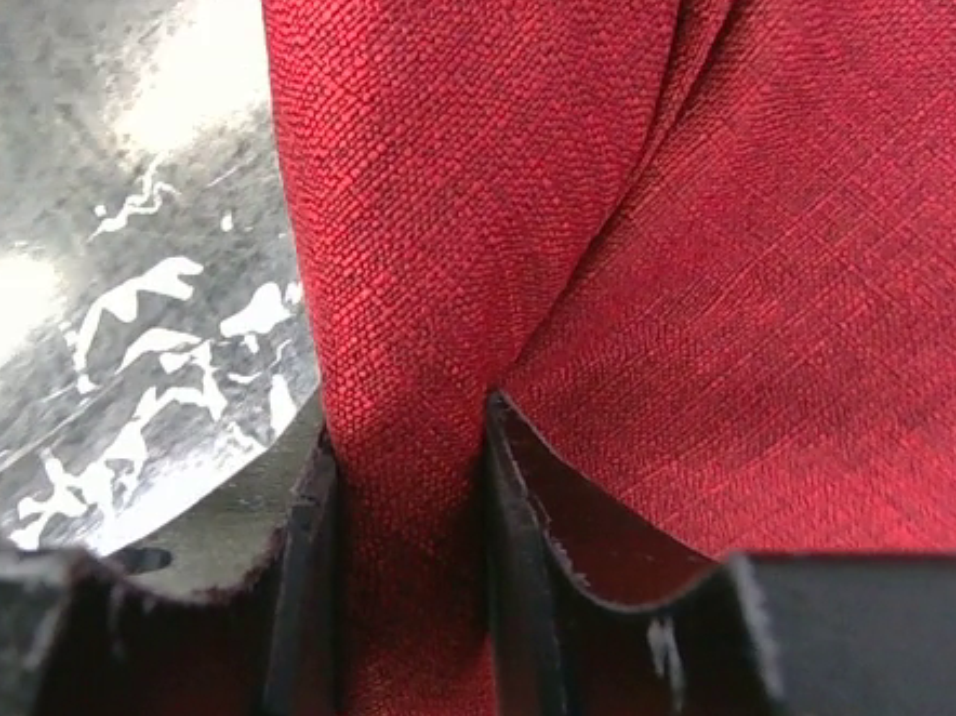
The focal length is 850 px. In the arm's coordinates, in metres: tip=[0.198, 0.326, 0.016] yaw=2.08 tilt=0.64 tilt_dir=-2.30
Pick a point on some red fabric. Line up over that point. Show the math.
Red fabric: at (693, 83)
Where the gripper would land: (422, 397)
Error right in the image ≈ 0.042 m
Error up in the image ≈ 0.055 m
Image right, in the arm's axes = (cos(yaw), sin(yaw)) = (cos(2.08), sin(2.08)) = (-0.487, 0.873)
Image up, in the arm's axes = (-sin(yaw), cos(yaw)) = (-0.873, -0.487)
Move = error right * image right + error up * image up = 0.042 * (-0.487, 0.873) + 0.055 * (-0.873, -0.487) = (-0.068, 0.010) m
Goal = tip + move = (0.198, 0.326) + (-0.068, 0.010) = (0.130, 0.336) m
Distance to move = sqrt((-0.068)^2 + 0.010^2) = 0.069 m
Lined up already (within 0.02 m)? 0.069 >= 0.02, so no
